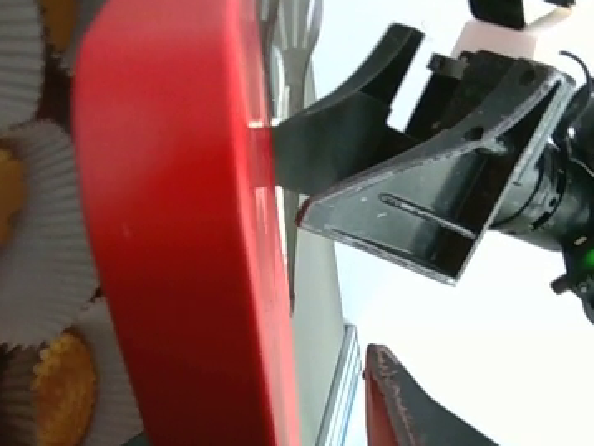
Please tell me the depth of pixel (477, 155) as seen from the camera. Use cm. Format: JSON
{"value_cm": 28.5}

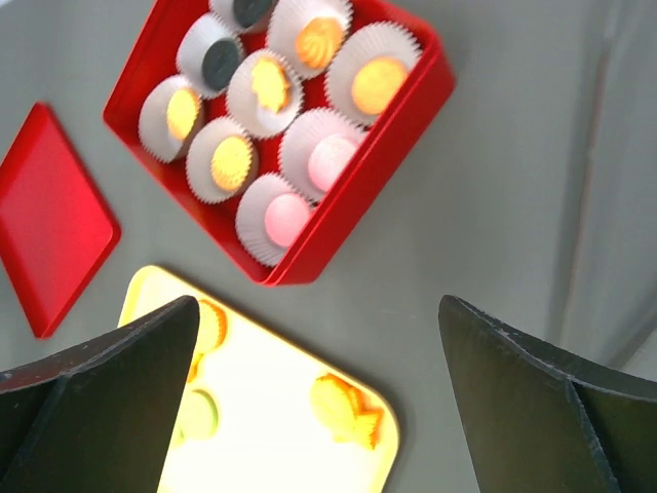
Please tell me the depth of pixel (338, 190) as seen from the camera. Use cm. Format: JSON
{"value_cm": 26.2}

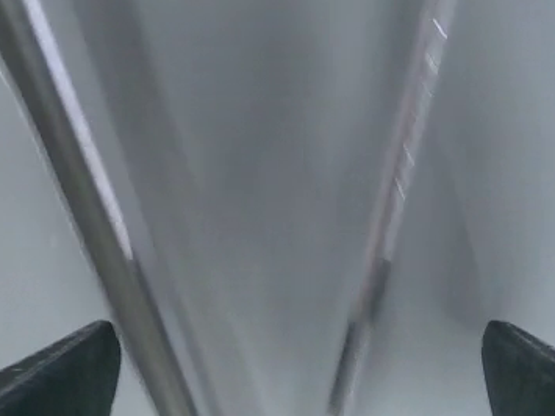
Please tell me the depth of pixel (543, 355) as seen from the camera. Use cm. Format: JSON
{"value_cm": 11.4}

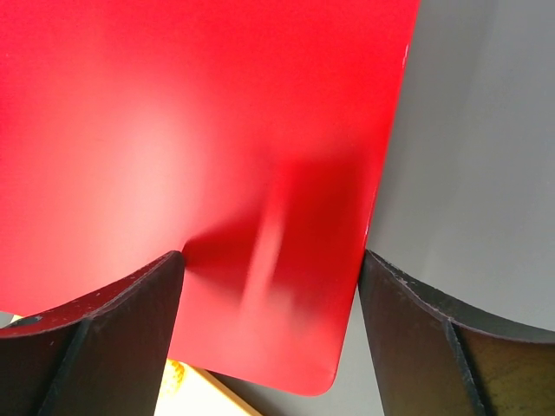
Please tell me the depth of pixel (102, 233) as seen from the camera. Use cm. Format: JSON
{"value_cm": 14.5}

